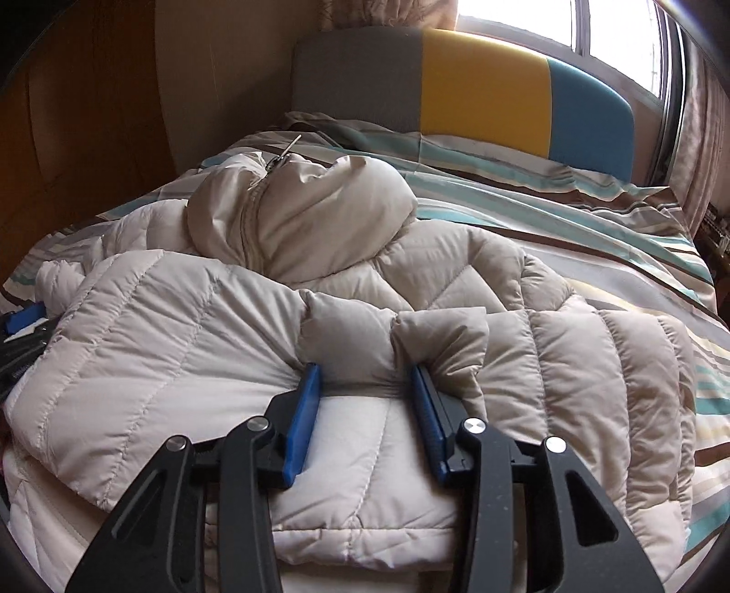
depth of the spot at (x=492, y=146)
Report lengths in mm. About 589 mm.
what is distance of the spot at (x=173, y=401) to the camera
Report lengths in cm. About 8.8 cm.
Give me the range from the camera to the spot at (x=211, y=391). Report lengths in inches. About 3.8 in.
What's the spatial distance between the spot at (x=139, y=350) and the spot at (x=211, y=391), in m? About 0.044 m.
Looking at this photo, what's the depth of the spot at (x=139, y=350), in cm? About 9.7 cm.
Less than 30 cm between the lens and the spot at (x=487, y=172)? Nope.
